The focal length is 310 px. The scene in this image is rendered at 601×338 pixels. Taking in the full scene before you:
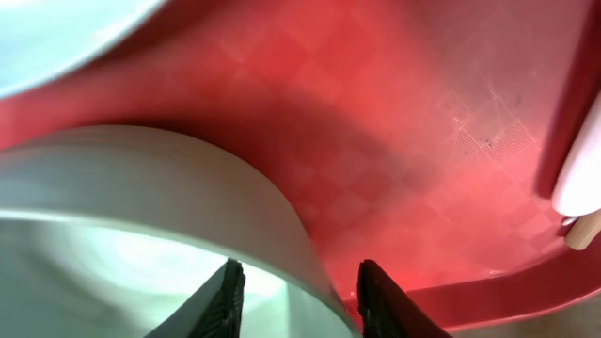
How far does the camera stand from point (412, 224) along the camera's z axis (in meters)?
0.12

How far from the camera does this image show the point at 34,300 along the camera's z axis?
0.10m

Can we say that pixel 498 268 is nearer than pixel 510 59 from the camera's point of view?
No

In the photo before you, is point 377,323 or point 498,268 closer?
point 377,323

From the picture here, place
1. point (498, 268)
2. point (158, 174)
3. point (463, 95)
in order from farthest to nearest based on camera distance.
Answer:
point (498, 268)
point (463, 95)
point (158, 174)

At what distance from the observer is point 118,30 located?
0.216ft

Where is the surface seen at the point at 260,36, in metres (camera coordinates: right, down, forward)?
(-0.009, -0.032, 0.073)

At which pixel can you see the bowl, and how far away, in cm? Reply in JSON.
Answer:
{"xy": [141, 196], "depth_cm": 5.7}

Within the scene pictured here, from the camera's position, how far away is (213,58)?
75mm

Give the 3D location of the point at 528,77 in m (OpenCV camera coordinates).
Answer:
(0.065, -0.026, 0.086)

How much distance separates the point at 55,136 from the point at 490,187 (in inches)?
5.30

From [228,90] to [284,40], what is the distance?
1.9 cm

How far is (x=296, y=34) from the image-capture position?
74 mm

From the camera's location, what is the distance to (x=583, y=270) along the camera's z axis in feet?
0.43

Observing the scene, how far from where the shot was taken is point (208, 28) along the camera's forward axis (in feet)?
0.23

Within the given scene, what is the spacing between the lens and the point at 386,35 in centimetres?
7.6

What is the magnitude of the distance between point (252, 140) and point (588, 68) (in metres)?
0.10
